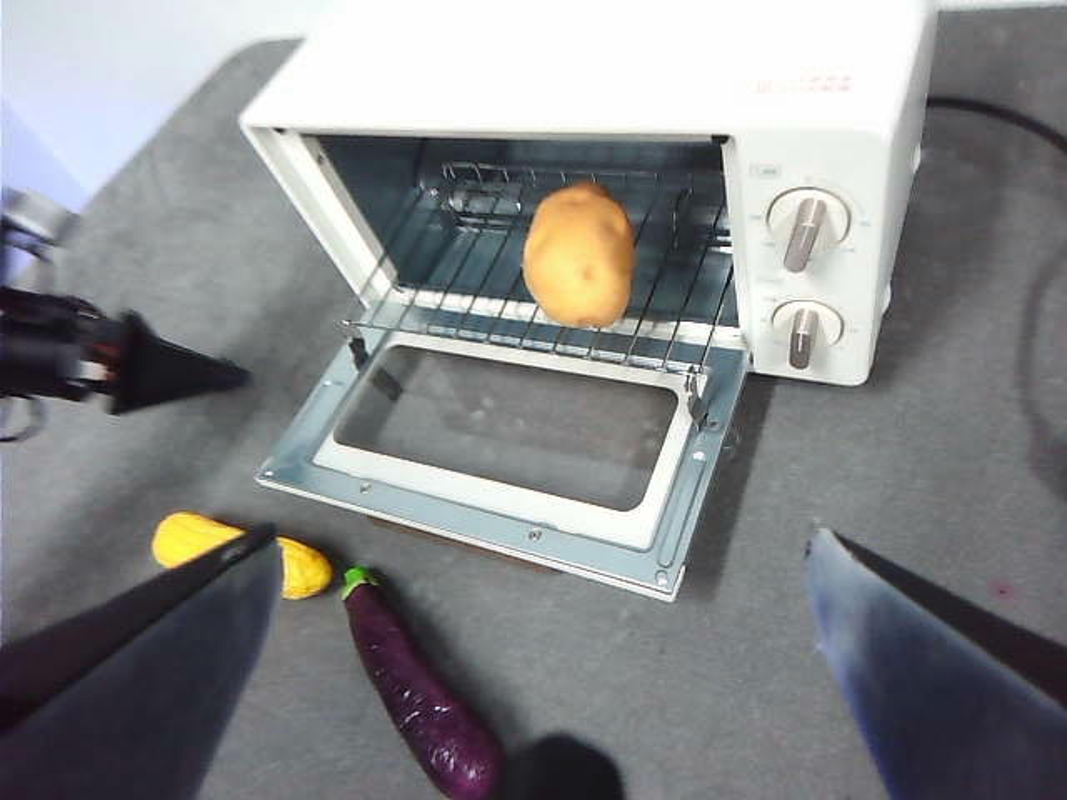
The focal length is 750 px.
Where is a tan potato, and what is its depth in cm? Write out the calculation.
Position in the image: (579, 240)
Opposite edges: (579, 184), (579, 325)
Apparent size = 325 - 184 = 141 px
Actual size ≈ 8.2 cm
Depth = focal length * actual size / apparent size = 750 * 8.2 / 141 = 43.6 cm
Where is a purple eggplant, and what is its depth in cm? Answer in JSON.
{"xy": [457, 750], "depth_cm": 36.9}
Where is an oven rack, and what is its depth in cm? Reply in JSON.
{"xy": [460, 225], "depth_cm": 61.7}
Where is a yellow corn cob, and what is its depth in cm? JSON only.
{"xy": [187, 534], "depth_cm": 49.4}
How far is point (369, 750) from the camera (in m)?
0.42
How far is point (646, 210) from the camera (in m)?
0.55
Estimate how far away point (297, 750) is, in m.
0.43
